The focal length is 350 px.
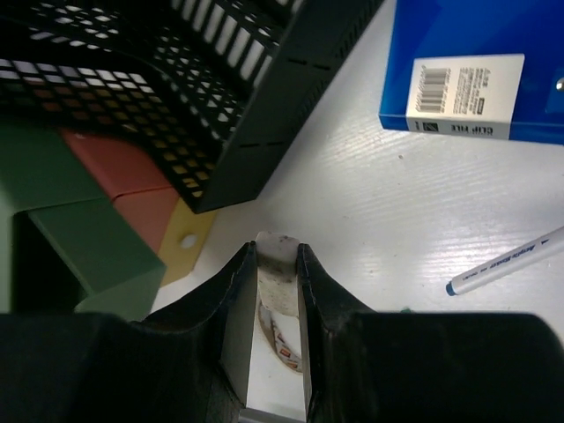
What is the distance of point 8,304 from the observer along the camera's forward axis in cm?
29.9

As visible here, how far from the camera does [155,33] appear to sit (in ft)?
1.386

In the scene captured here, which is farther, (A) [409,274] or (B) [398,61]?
(A) [409,274]

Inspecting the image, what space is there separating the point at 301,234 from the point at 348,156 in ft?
0.328

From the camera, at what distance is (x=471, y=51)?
0.776ft

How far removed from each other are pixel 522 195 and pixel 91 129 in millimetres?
382

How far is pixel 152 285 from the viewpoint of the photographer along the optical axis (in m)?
0.269

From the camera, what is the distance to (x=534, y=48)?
21.6 centimetres

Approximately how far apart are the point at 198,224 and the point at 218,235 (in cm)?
3.4

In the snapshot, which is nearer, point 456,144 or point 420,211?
point 456,144

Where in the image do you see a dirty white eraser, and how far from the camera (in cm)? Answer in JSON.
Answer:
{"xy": [279, 254], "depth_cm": 14.0}

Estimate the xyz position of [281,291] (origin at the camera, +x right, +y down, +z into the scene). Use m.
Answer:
(-0.003, 0.037, 0.158)

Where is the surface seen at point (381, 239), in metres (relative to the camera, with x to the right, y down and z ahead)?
(0.084, 0.027, 0.316)

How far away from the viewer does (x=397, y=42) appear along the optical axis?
0.877 feet

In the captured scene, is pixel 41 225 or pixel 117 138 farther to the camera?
pixel 117 138

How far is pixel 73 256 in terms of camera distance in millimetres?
234

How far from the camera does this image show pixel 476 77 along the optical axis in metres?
0.236

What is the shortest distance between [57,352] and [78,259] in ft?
0.776

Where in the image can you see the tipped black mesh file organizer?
(221, 79)
